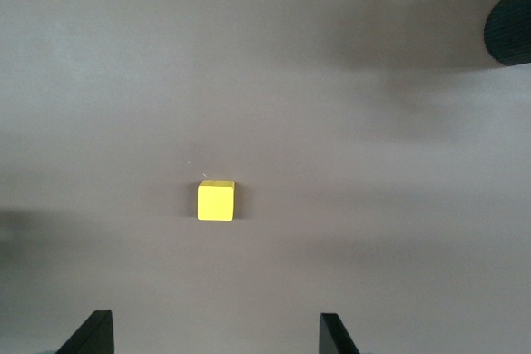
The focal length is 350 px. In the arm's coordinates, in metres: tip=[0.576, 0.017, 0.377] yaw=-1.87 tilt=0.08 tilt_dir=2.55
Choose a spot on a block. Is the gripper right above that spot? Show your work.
Block: at (216, 201)
Where the gripper would land: (239, 184)
Gap right in the picture ≈ -0.030 m
Gap up in the picture ≈ -0.017 m
Picture right, in the arm's axes = (cos(yaw), sin(yaw)) = (cos(-1.87), sin(-1.87)) = (-0.295, -0.956)
Picture up, in the arm's axes = (-sin(yaw), cos(yaw)) = (0.956, -0.295)
Move = gap right · picture right + gap up · picture up = -0.030 · (-0.295, -0.956) + (-0.017) · (0.956, -0.295) = (-0.007, 0.034) m
Goal = tip + move = (0.576, 0.017) + (-0.007, 0.034) = (0.569, 0.051) m
Length of the move = √((-0.007)² + 0.034²) = 0.035 m
Lined up (within 0.02 m)? 0.035 ≥ 0.02, so no
